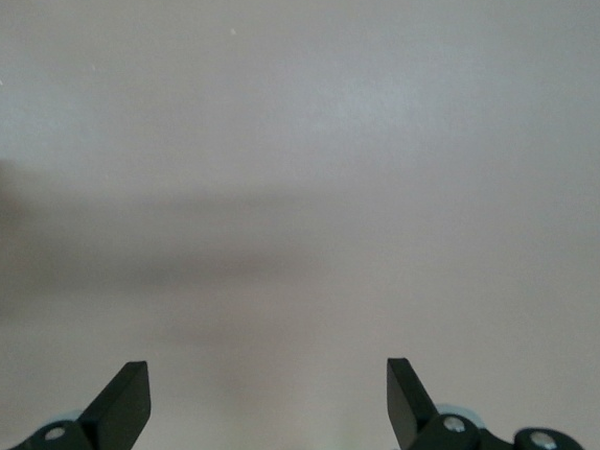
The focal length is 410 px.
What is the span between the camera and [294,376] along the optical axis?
657 millimetres

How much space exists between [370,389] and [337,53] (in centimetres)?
51.8

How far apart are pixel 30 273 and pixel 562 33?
0.86m

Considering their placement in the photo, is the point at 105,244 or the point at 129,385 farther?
the point at 105,244

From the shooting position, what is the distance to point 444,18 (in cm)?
54.0

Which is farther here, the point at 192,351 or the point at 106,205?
the point at 192,351

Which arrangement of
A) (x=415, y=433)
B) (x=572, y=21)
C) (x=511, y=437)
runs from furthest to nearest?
(x=511, y=437) → (x=572, y=21) → (x=415, y=433)

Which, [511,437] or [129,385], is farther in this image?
[511,437]

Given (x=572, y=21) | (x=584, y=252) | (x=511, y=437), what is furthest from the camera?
(x=511, y=437)

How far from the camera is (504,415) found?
660 millimetres

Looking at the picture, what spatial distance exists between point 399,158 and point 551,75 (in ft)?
0.76

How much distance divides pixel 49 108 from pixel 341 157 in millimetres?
431

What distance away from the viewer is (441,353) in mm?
640

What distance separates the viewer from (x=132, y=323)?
0.65 meters

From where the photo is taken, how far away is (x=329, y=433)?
2.222ft

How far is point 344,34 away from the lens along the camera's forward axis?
0.55 metres

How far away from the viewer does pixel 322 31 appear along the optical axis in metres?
0.55

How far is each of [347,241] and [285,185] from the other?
125mm

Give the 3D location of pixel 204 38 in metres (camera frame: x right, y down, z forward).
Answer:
(-0.133, -0.260, 0.554)

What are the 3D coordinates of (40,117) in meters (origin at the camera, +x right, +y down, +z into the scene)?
(-0.382, -0.158, 0.582)

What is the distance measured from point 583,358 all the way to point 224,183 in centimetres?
62.0

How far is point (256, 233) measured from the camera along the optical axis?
610 millimetres

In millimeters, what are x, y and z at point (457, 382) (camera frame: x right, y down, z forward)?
(252, 253, 650)
